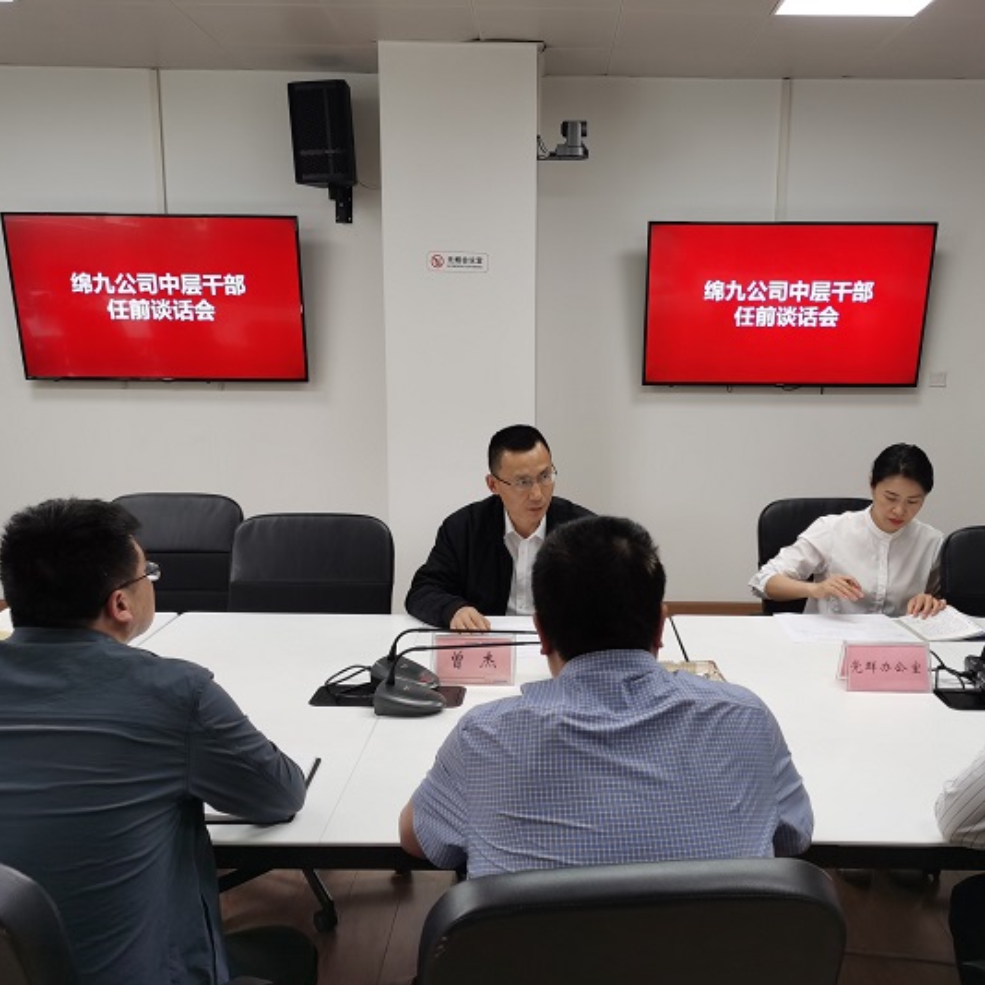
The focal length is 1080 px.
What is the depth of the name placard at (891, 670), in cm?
248.0
